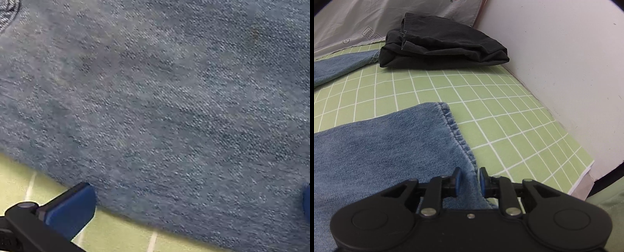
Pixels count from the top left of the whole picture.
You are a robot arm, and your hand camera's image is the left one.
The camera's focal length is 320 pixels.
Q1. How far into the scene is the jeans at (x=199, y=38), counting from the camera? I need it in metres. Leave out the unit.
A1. 0.152

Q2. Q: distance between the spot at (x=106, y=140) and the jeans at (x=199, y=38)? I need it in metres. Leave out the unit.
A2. 0.067

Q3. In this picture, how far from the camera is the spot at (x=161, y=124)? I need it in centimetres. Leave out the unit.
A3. 14.7

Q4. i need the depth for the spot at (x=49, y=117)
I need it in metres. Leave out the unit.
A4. 0.159

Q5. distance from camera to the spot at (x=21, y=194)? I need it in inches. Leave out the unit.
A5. 6.2

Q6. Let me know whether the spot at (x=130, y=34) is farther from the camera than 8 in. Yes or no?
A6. no

